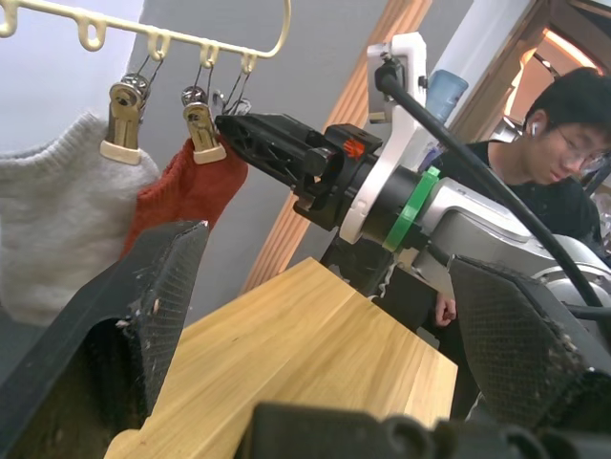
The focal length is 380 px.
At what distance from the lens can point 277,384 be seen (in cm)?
35.2

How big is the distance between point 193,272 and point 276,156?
13.3 cm

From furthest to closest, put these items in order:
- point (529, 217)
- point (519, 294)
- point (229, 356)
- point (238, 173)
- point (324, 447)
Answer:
point (229, 356)
point (238, 173)
point (529, 217)
point (519, 294)
point (324, 447)

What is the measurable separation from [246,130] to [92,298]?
0.168m

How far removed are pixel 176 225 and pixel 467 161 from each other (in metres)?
0.131

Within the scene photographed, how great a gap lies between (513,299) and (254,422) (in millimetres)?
61

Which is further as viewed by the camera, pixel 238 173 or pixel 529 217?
pixel 238 173

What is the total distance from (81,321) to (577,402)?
7.9 centimetres

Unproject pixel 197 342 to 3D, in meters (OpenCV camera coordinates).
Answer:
(-0.092, 0.100, 0.328)

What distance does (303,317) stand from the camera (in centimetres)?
45.2

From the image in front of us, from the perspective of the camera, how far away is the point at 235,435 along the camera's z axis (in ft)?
0.962

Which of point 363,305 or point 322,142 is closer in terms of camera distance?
point 322,142

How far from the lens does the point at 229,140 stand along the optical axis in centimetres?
22.3

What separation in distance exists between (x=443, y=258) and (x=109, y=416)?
181mm

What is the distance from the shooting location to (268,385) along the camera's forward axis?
34.5 centimetres

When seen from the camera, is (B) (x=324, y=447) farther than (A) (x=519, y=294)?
No

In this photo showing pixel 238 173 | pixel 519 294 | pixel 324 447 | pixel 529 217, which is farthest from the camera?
pixel 238 173

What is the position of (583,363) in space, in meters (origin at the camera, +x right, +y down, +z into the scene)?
(0.044, 0.022, 0.059)

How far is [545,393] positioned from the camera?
2.55 inches

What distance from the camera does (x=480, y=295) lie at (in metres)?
0.089

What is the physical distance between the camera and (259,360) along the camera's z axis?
1.178 ft

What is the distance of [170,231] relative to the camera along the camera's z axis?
8.2cm

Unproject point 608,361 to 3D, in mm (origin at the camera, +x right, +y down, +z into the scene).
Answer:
(49, 22, 59)
